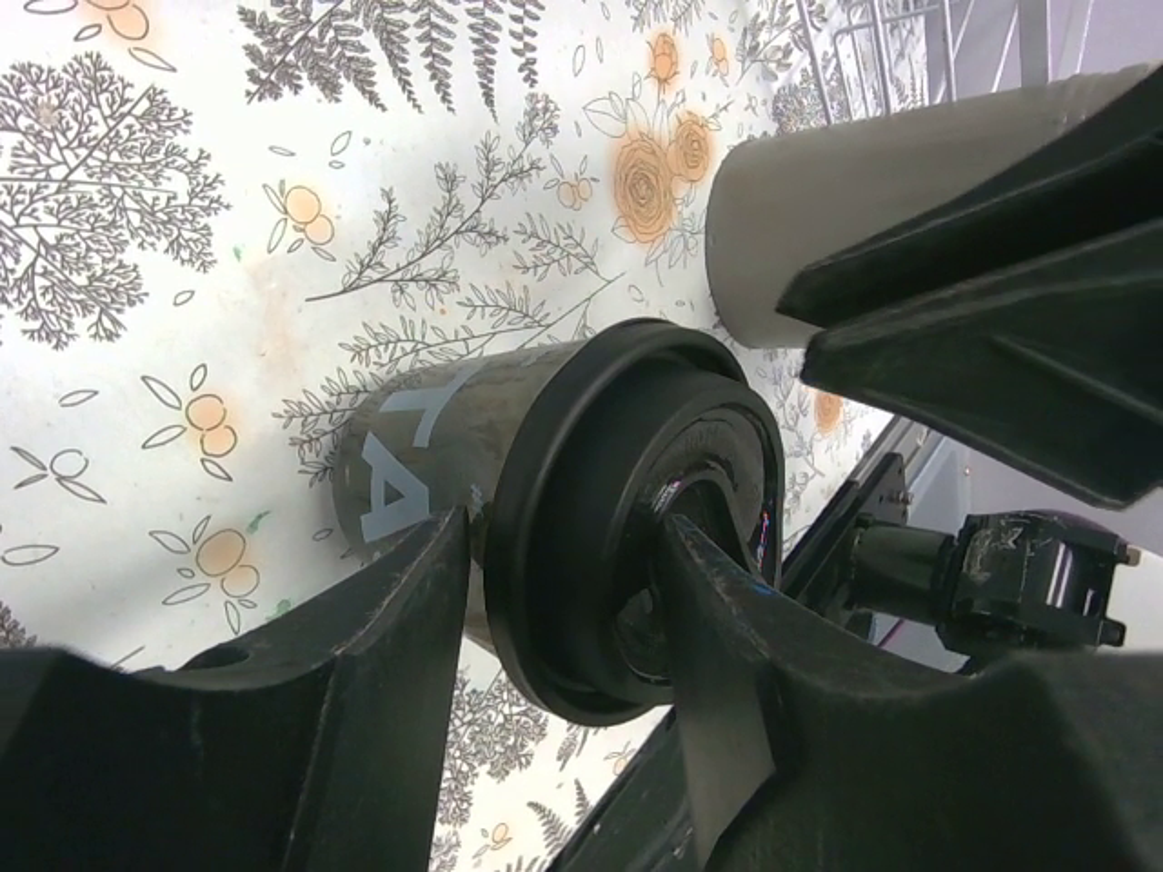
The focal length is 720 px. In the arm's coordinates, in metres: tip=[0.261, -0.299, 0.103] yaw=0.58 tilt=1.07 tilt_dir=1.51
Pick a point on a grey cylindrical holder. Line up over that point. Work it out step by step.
Grey cylindrical holder: at (796, 198)
Where the gripper would land: (560, 528)
Gap right in the image: about 0.191 m
Gap up in the image: about 0.108 m
Image right, in the arm's axes = (cos(yaw), sin(yaw)) = (cos(0.58), sin(0.58)) = (0.836, 0.548)
Image up, in the arm's axes = (-sin(yaw), cos(yaw)) = (-0.548, 0.836)
Move = gap right * image right + gap up * image up = 0.191 * (0.836, 0.548) + 0.108 * (-0.548, 0.836) = (0.100, 0.195) m
New position = tip + move = (0.261, -0.299) + (0.100, 0.195) = (0.361, -0.104) m
Length of the move = sqrt(0.100^2 + 0.195^2) = 0.219 m
Lined up before moving (within 0.02 m)? 0.219 >= 0.02, so no
